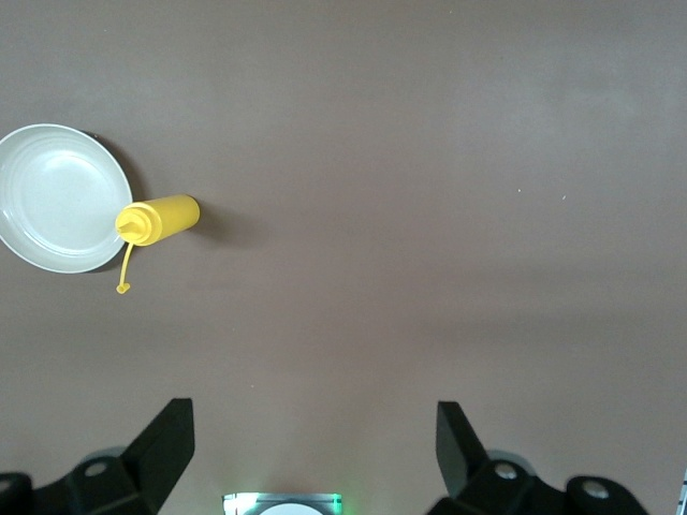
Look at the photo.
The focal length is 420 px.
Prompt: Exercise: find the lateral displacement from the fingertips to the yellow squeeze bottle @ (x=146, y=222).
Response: Left 19.5 cm

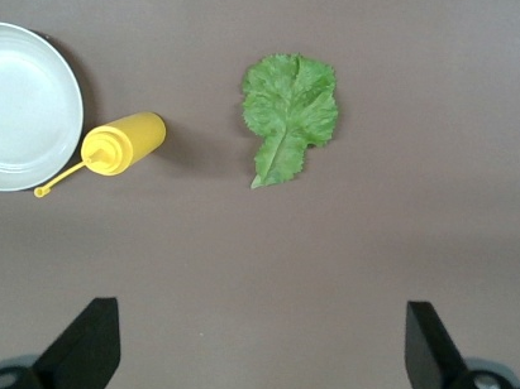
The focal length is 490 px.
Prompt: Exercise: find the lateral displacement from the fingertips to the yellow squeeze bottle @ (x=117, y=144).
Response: Left 15.3 cm

